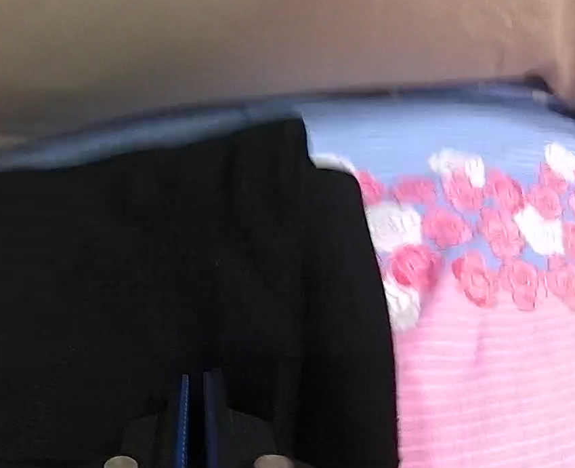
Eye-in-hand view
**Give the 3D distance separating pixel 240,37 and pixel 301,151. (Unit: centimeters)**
It's about 9.3 centimeters.

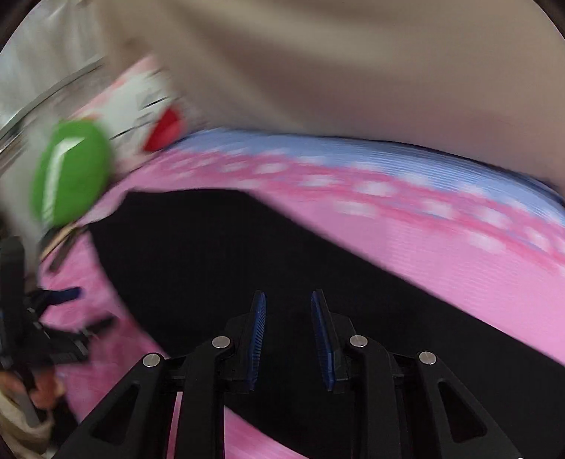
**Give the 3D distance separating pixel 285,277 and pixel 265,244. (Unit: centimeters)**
It's about 6.0 centimeters.

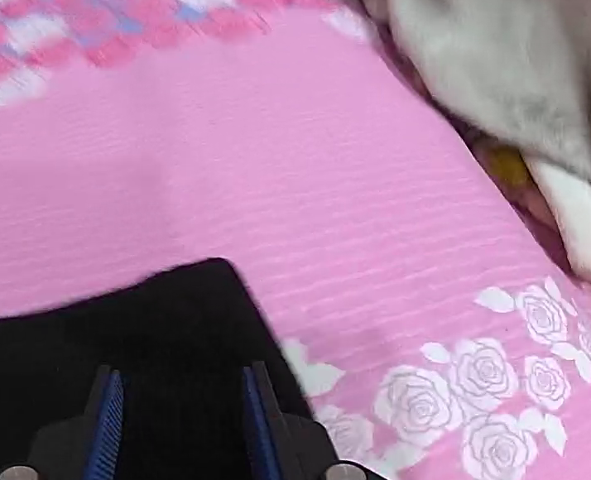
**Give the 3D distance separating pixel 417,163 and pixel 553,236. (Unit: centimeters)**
It's about 9.3 centimeters.

